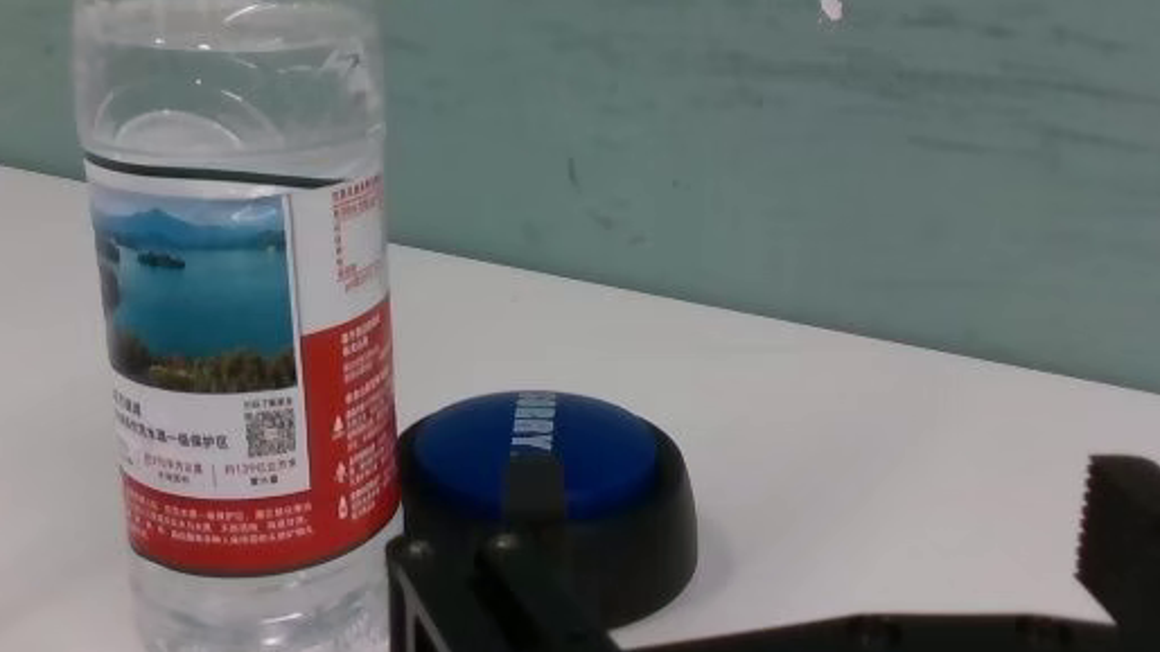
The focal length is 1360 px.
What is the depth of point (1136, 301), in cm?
47.5
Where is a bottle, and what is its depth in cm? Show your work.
Pixel: (226, 39)
Edges: (93, 220), (381, 203)
Span in pixels = sqrt((381 - 93)^2 + (220 - 203)^2) = 289 px
Real span ≈ 5.9 cm
Distance = focal length * real span / span in pixels = 1360 * 5.9 / 289 = 27.8 cm
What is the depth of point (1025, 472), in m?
0.421
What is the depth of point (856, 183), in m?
0.515
